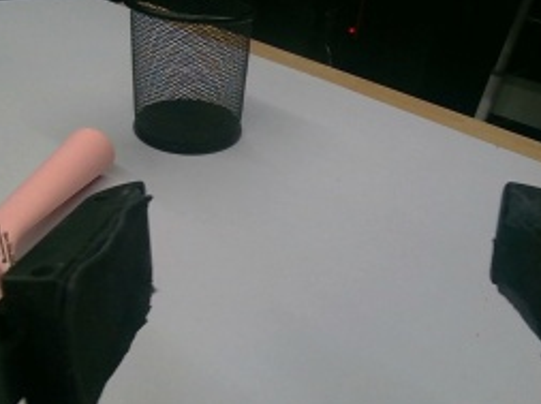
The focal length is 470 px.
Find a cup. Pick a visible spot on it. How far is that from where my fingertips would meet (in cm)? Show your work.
Where the fingertips would meet: pixel (318, 204), depth ≈ 11.2 cm
Cup: pixel (193, 22), depth ≈ 28.5 cm
Forward = object depth - fingertip depth = 28.5 - 11.2 = 17.3 cm
Right of the fingertips ≈ -6.3 cm
Down from the fingertips ≈ -10.1 cm
Total distance = √(forward² + right² + down²) = √(17.3² + (-6.3)² + (-10.1)²) = 21.0 cm
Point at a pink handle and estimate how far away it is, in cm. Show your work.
Pixel: (82, 159)
Opposite edges: (40, 167), (67, 200)
Apparent span = √((67 - 40)² + (200 - 167)²) = 43 px
Physical span ≈ 2.3 cm
Distance = focal length × physical span / apparent span = 470 × 2.3 / 43 = 25.1 cm
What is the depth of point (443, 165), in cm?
36.9
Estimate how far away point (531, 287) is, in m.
0.080
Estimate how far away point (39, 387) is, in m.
0.064
